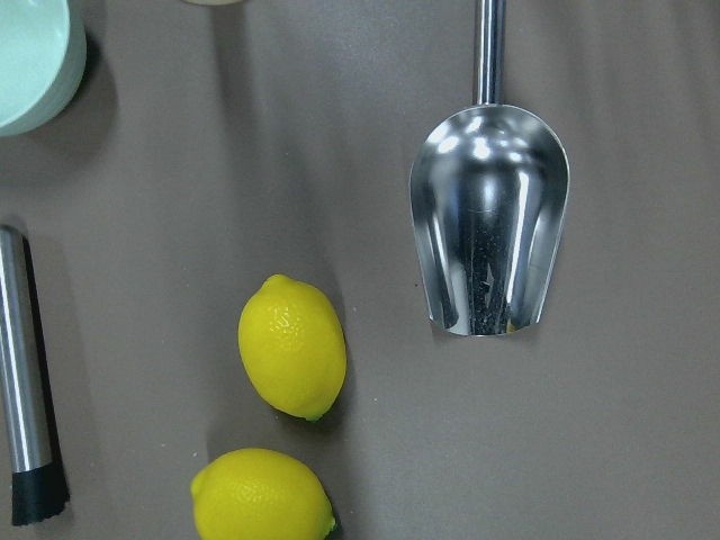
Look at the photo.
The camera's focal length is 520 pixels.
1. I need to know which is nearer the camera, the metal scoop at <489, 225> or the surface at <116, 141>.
metal scoop at <489, 225>
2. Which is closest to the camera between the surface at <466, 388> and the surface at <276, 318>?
surface at <276, 318>
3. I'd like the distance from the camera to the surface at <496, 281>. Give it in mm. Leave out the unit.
332
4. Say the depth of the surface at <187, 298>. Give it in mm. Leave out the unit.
372
